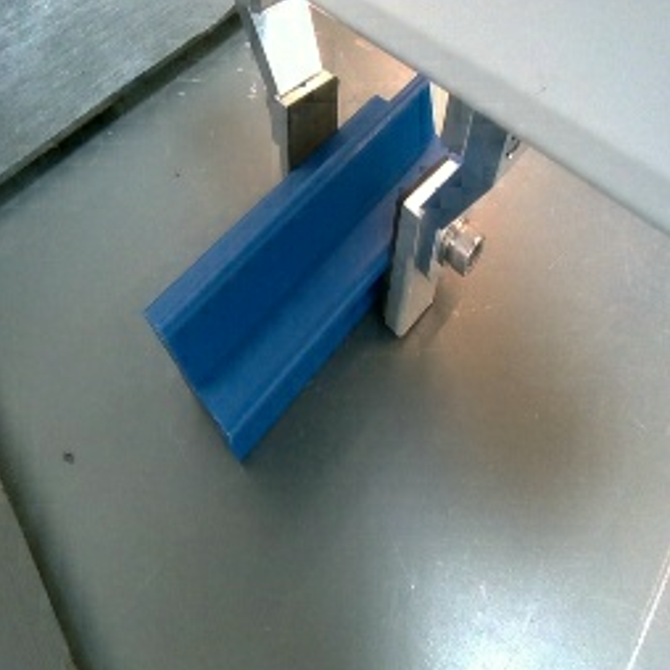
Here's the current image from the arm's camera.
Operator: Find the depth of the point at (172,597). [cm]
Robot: 11.0 centimetres.
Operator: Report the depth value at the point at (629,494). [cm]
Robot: 11.5 centimetres.
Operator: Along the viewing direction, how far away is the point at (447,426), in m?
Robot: 0.126 metres.
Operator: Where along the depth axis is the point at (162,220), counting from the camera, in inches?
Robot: 6.7 inches.
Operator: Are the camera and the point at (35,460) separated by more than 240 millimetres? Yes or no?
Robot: No.
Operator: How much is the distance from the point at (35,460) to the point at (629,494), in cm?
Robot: 17.8 centimetres.
